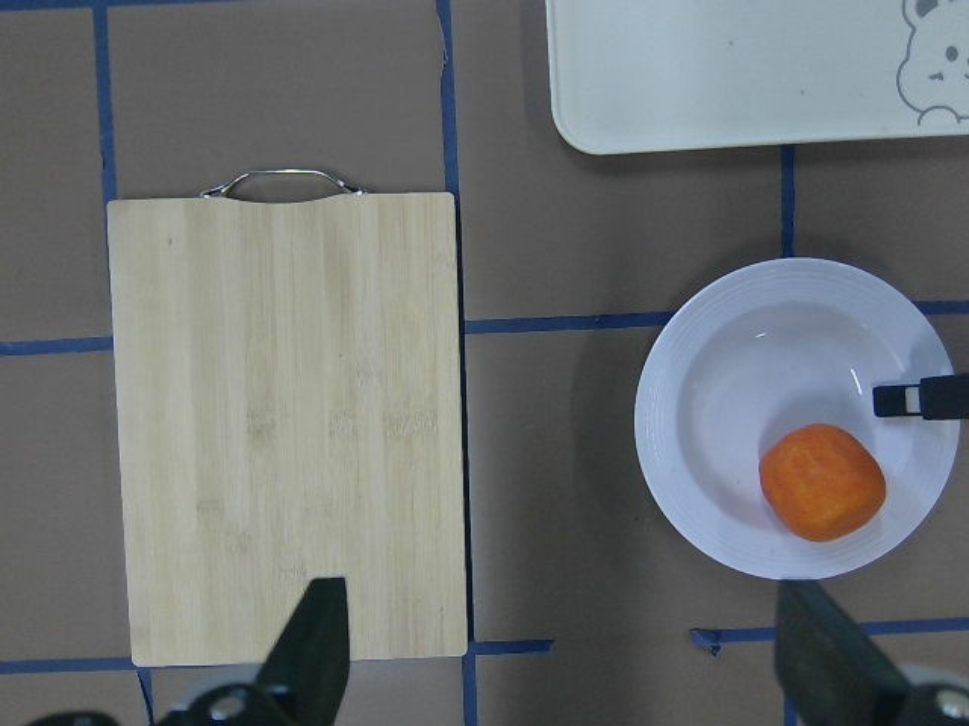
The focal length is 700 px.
> For a narrow frame that holds only half the photo, left or right, which half should go in so the orange @ x=822, y=483 is included?
Right
> Which half of the photo, right or left, would you crop off to get rid of the part of the white round plate @ x=782, y=347?
Right
> To centre the white round plate @ x=782, y=347 in a zoomed-in view, which direction should the image itself be dragged, left or right?
Left
> If a printed copy of the photo were rotated by 180 degrees once, where would the orange @ x=822, y=483 be, right or left?
Left
